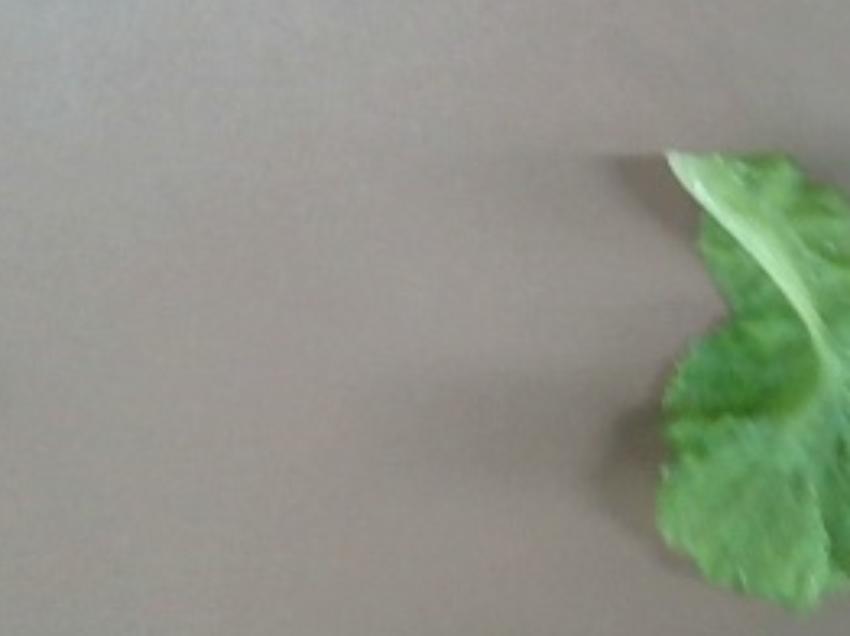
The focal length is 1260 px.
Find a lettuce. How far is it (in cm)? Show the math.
Pixel: (825, 413)
Edge pixels: (824, 596), (836, 194)
Size in pixels = √((836 − 824)² + (596 − 194)²) = 402 px
Physical size ≈ 13.8 cm
Depth = focal length × physical size ÷ size in pixels = 1260 × 13.8 ÷ 402 = 43.3 cm
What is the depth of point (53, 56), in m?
0.429
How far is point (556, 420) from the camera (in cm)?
44.6
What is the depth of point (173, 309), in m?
0.441
